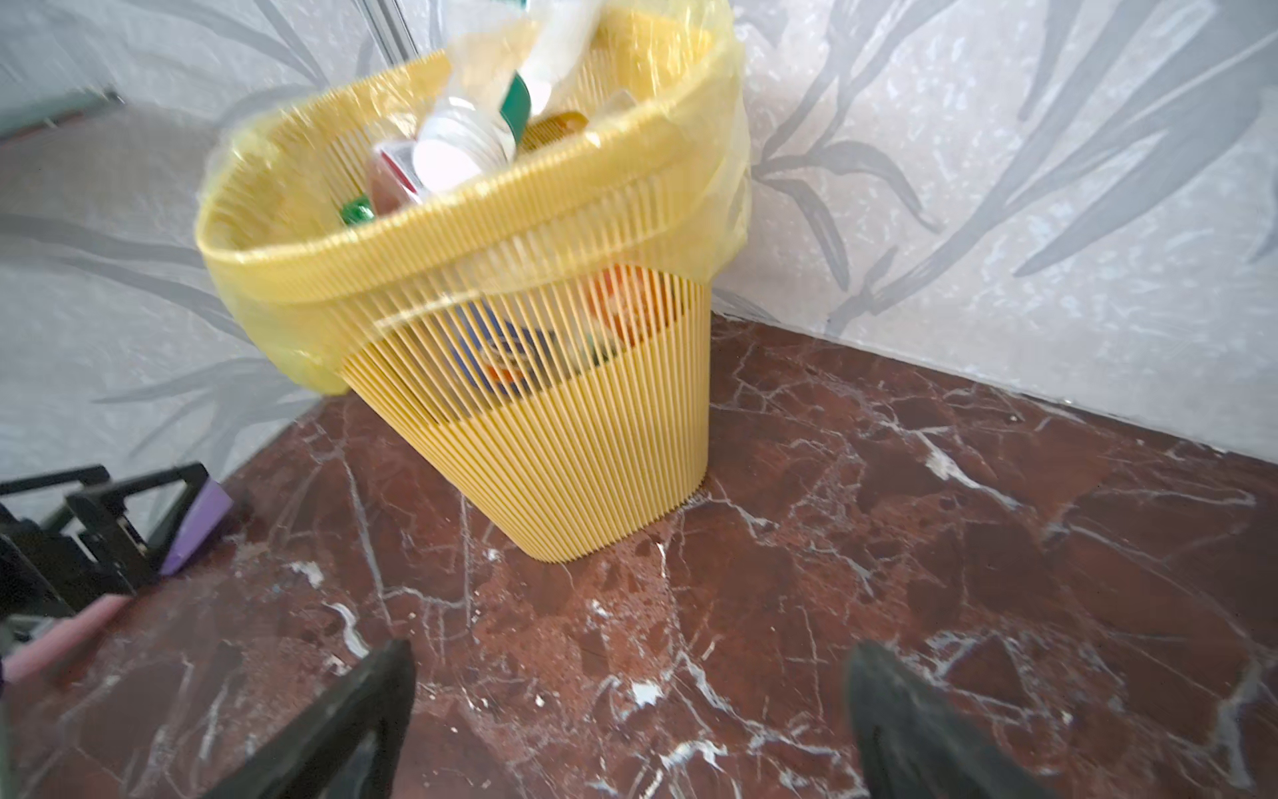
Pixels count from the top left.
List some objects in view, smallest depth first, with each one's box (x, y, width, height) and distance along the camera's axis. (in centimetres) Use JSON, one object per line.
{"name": "plastic bottle", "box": [412, 75, 118, 119], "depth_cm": 19.9}
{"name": "yellow plastic trash bin", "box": [196, 0, 553, 561], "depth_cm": 19.9}

